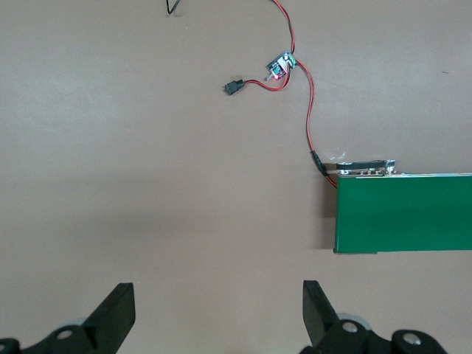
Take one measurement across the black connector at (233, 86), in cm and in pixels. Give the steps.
Real size ~ 3.9 cm
Opposite edges: (226, 91), (243, 80)
Apparent size = sqrt((243 - 226)**2 + (91 - 80)**2) = 20 px
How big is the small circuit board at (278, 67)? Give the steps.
Real size ~ 6.1 cm
Opposite edges: (267, 77), (292, 56)
Apparent size = sqrt((292 - 267)**2 + (77 - 56)**2) = 33 px
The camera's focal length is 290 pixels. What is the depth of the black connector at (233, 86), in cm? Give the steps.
Distance = focal length * real size / apparent size = 290 * 3.9 / 20 = 56.5 cm
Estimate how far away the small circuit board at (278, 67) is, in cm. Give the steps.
Distance = focal length * real size / apparent size = 290 * 6.1 / 33 = 53.6 cm
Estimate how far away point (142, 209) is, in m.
0.610
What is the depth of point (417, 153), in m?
0.589
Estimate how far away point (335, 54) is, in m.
0.553
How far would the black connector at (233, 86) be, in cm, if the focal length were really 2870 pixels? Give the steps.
Distance = focal length * real size / apparent size = 2870 * 3.9 / 20 = 559.6 cm
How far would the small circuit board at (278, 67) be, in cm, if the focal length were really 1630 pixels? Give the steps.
Distance = focal length * real size / apparent size = 1630 * 6.1 / 33 = 301.3 cm
